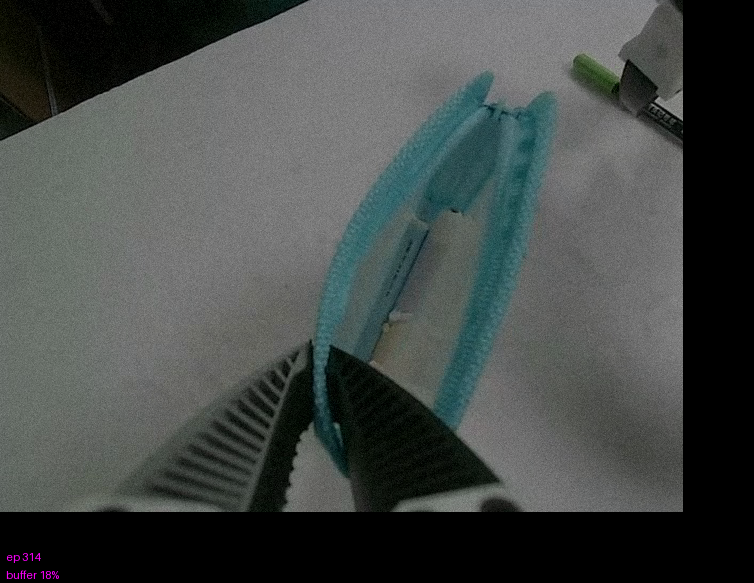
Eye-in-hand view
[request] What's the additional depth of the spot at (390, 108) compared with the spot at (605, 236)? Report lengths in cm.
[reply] ~4.7 cm
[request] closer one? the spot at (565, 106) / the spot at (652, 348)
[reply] the spot at (652, 348)
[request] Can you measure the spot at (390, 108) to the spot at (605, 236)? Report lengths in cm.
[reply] ~15.9 cm
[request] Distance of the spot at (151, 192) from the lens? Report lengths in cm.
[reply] ~34.7 cm
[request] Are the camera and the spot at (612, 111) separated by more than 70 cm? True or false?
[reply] false
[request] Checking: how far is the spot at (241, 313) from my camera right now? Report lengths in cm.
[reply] ~31.2 cm
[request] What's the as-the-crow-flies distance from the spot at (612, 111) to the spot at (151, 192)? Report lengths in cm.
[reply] ~31.3 cm
